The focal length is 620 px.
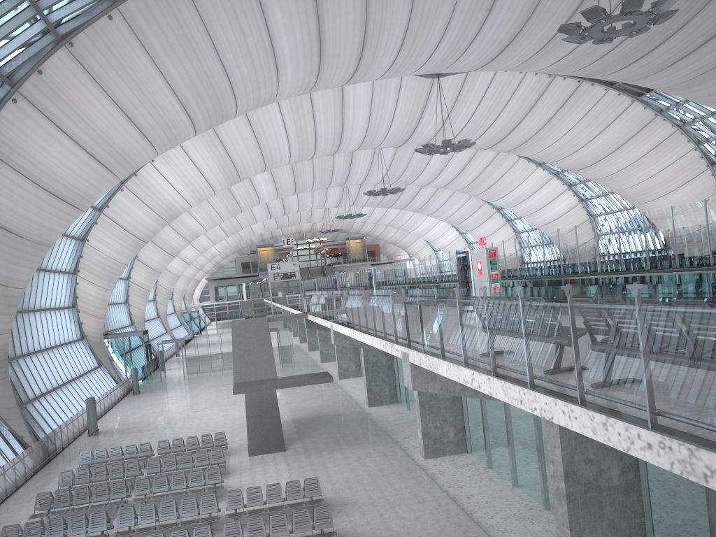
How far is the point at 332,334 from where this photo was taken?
69.6 feet

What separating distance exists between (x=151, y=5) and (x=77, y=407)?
23.2 metres

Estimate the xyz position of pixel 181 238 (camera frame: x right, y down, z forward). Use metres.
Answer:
(-17.48, -2.94, 61.40)

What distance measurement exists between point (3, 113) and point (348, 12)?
1325 centimetres

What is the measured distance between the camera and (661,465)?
441 centimetres

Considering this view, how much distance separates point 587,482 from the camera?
461 inches

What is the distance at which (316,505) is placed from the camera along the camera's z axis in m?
16.7

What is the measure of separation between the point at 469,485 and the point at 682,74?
26.6 m

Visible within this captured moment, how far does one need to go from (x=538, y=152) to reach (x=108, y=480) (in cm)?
4121

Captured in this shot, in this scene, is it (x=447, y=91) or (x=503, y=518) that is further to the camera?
(x=447, y=91)

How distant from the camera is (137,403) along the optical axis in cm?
3920

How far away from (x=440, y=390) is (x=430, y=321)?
220 cm

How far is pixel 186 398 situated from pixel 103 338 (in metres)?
12.5

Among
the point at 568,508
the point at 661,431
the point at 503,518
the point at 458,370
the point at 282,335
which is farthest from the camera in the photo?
the point at 282,335

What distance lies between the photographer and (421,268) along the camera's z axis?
31.9m

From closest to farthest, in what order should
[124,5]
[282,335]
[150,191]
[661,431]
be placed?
[661,431] < [124,5] < [150,191] < [282,335]

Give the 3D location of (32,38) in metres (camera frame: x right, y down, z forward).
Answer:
(-10.12, -7.14, 19.28)

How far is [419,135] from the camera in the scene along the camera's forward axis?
47.8 m

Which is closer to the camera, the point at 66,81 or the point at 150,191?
the point at 66,81

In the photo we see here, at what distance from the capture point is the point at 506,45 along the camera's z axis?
30.1 meters

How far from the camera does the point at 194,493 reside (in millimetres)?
19894

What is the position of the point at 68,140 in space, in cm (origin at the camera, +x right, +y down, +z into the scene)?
(-1095, -486, 2348)

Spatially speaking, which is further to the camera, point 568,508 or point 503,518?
point 503,518
